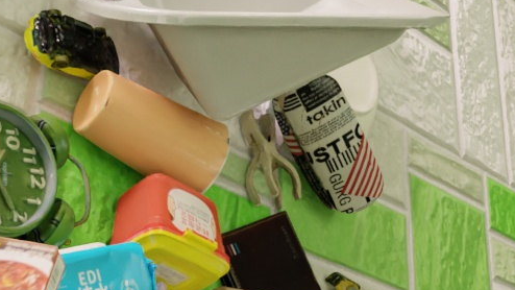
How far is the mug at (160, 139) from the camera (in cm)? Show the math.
Opposite edges: (77, 99), (222, 168)
True size ≈ 13.9 cm
Apparent size = √((222 − 77)² + (168 − 99)²) = 161 px
Focal length ≈ 960 px
Depth = focal length × true size / apparent size = 960 × 13.9 / 161 = 82.9 cm
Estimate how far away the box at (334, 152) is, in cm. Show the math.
Opposite edges: (299, 87), (360, 210)
True size ≈ 14.2 cm
Apparent size = √((360 − 299)² + (210 − 87)²) = 137 px
Depth = focal length × true size / apparent size = 960 × 14.2 / 137 = 99.5 cm
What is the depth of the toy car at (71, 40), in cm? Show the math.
Opposite edges: (25, 29), (119, 67)
True size ≈ 8.8 cm
Apparent size = √((119 − 25)² + (67 − 29)²) = 101 px
Depth = focal length × true size / apparent size = 960 × 8.8 / 101 = 83.6 cm
